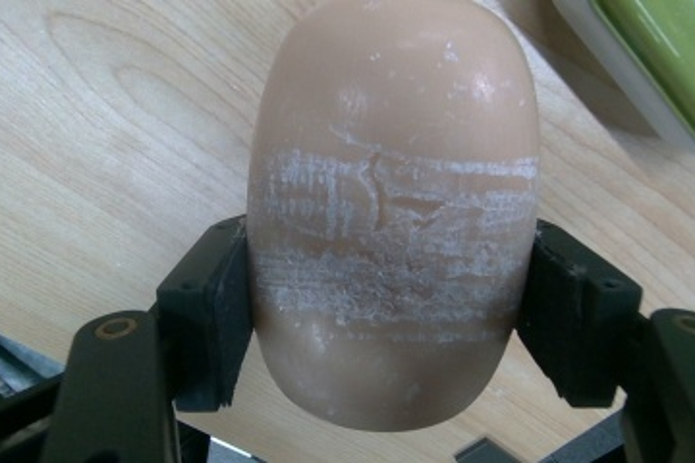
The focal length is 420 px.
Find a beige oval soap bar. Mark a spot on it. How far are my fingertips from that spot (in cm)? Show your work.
Where the fingertips would meet: at (389, 255), depth ≈ 11.2 cm
Beige oval soap bar: at (392, 211), depth ≈ 6.8 cm
Ahead = object depth − fingertip depth = 6.8 − 11.2 = -4.4 cm
Right of the fingertips ≈ -0.3 cm
Down from the fingertips ≈ -1.0 cm
Straight-line distance = √(ahead² + right² + down²) = √((-4.4)² + (-0.3)² + (-1.0)²) = 4.5 cm
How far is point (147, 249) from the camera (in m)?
0.16
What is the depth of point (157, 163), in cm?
14.1
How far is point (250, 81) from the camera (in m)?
0.13
